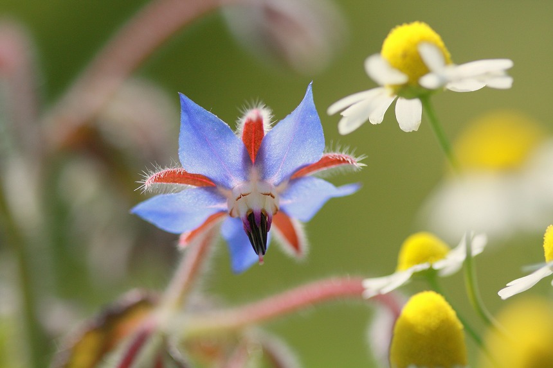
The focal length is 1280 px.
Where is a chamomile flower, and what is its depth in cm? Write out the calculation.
Pixel: (413, 78)
Endpoints: (328, 108), (510, 60)
Size in the image = sqrt((510 - 328)**2 + (108 - 60)**2) = 188 px
Physical size ~ 2.0 cm
Depth = focal length * physical size / size in the image = 1280 * 2.0 / 188 = 13.6 cm
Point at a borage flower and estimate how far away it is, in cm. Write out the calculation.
Pixel: (247, 179)
Endpoints: (132, 210), (357, 160)
Size in the image = sqrt((357 - 132)**2 + (210 - 160)**2) = 230 px
Physical size ~ 2.6 cm
Depth = focal length * physical size / size in the image = 1280 * 2.6 / 230 = 14.5 cm
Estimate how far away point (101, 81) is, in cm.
21.9
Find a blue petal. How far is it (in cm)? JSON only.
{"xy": [291, 143], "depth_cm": 13.9}
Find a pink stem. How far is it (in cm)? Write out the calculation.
Pixel: (285, 304)
Endpoints: (186, 327), (391, 297)
Size in the image = sqrt((391 - 186)**2 + (327 - 297)**2) = 207 px
Physical size ~ 2.8 cm
Depth = focal length * physical size / size in the image = 1280 * 2.8 / 207 = 17.3 cm
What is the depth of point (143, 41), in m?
0.221
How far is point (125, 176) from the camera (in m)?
0.220
